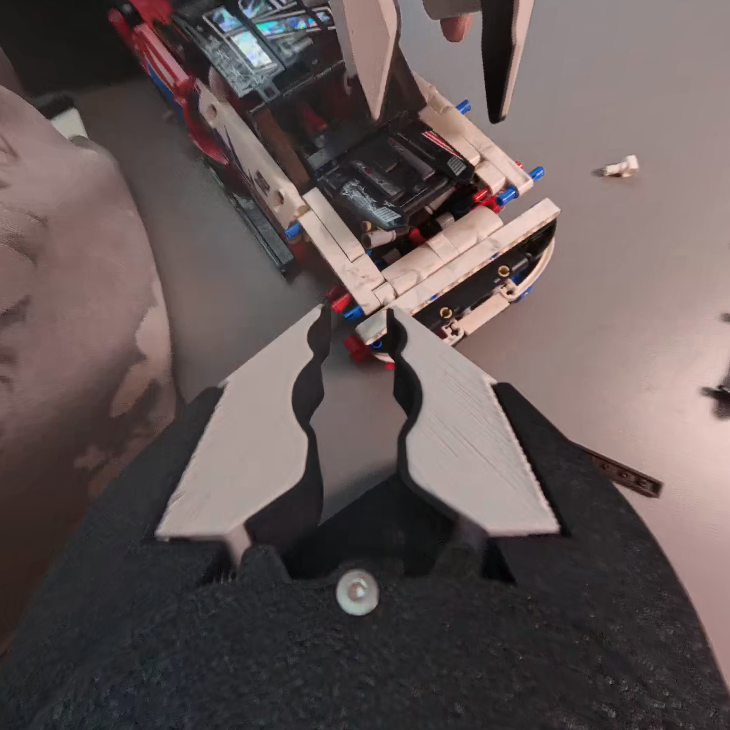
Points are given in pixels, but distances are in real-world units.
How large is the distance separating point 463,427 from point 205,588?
55mm

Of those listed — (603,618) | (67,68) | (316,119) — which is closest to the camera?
(603,618)

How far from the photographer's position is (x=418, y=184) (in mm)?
150

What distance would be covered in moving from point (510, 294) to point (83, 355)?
0.194 metres

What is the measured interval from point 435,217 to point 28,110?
212mm

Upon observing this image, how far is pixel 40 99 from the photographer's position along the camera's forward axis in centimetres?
25.4

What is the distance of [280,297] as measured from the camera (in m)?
0.211

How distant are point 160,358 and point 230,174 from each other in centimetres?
11.7

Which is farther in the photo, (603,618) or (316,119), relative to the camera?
(316,119)

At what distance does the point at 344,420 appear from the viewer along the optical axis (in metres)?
0.195

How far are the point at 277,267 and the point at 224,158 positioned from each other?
0.213 ft

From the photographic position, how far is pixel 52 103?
0.252 metres

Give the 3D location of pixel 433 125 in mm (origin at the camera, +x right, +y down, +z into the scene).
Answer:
(31, -110, 169)

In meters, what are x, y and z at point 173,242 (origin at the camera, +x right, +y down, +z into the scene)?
(-0.115, -0.074, 0.224)

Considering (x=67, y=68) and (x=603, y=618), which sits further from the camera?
(x=67, y=68)

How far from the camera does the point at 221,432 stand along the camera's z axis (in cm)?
8.2

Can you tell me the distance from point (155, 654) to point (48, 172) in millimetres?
214

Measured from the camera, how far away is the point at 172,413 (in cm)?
20.3

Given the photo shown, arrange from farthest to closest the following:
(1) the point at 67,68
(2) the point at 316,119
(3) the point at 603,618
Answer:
1. (1) the point at 67,68
2. (2) the point at 316,119
3. (3) the point at 603,618

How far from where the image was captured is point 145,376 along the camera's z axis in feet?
0.650

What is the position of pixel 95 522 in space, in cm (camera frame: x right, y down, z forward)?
(-4.5, 2.6, 6.5)

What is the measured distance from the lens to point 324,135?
0.168 m
